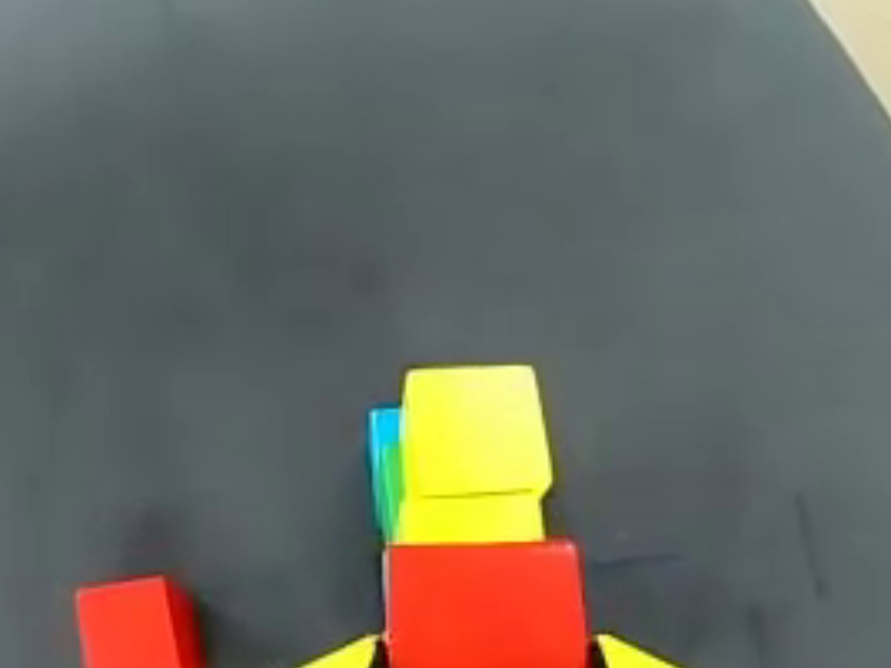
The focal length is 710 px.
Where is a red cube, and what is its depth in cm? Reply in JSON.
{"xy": [487, 616], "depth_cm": 11.0}
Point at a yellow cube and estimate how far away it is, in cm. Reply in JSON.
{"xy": [473, 417], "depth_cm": 15.5}
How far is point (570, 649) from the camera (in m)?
0.108
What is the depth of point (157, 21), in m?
0.331
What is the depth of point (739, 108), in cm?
37.3
